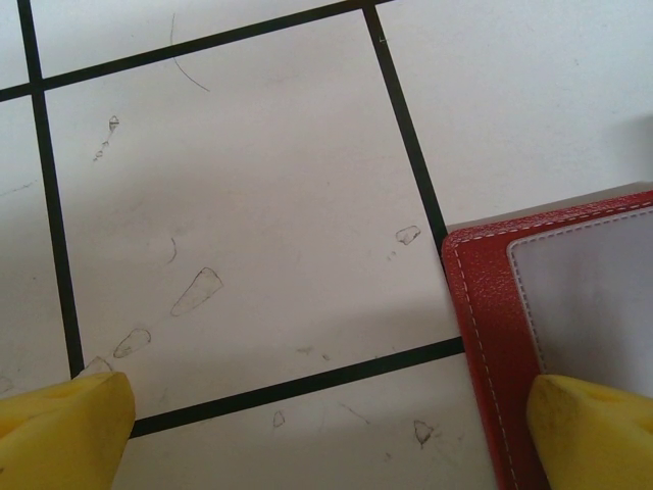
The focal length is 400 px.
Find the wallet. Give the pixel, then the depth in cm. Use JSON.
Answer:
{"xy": [488, 306], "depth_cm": 10.0}

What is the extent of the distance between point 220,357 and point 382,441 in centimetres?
4.5

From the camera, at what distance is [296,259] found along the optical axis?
106mm

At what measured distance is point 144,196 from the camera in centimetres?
11.0

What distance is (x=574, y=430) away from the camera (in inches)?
3.07

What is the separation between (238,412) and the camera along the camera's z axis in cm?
10.0

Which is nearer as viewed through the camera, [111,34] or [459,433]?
[459,433]

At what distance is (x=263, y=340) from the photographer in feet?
0.337

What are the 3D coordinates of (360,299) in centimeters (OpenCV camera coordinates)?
(0.9, 1.3, 10.3)

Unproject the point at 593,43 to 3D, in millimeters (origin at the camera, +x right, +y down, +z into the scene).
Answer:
(76, -57, 112)

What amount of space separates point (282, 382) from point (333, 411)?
0.048 ft

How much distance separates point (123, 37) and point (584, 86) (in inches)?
5.23

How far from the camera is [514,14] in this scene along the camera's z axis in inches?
4.52

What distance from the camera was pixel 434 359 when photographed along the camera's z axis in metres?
0.100

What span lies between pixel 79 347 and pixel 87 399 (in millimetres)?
32

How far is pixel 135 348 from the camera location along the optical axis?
103 mm

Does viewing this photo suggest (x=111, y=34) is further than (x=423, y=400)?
Yes
